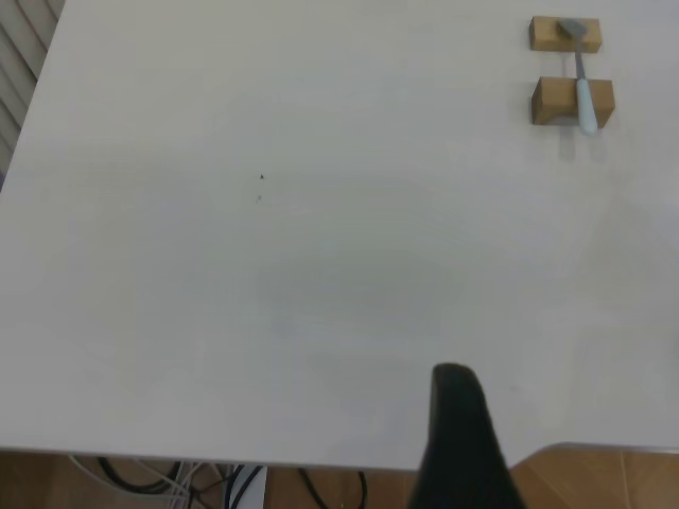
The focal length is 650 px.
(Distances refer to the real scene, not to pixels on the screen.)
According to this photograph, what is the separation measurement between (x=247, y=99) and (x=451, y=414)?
52.8 cm

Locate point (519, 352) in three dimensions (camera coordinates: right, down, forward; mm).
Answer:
(130, 68, 491)

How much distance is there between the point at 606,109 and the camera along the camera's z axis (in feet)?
1.810

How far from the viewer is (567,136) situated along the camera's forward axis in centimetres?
57.5

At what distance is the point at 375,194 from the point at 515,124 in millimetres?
145

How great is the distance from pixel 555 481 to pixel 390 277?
0.895 m

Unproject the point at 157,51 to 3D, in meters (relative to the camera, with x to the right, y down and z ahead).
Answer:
(-0.180, -0.201, 0.623)

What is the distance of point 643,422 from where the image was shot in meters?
0.468

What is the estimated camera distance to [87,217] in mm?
545

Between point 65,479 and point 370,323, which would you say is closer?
point 370,323

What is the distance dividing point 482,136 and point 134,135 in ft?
1.012

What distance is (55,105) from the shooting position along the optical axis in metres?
0.596

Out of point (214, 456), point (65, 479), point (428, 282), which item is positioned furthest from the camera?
point (65, 479)

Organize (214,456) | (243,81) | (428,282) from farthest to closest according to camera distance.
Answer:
1. (243,81)
2. (428,282)
3. (214,456)

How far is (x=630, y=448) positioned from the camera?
0.463m

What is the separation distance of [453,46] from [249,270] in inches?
11.66

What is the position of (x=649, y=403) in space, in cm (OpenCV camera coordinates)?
(21.8, 10.2, 47.3)

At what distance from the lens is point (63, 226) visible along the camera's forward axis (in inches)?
21.32

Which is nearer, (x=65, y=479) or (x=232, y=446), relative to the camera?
(x=232, y=446)

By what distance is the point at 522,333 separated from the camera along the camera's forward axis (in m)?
0.497

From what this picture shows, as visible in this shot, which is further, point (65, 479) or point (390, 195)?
point (65, 479)

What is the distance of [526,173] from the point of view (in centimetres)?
55.9

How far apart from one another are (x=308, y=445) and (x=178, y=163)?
268 millimetres
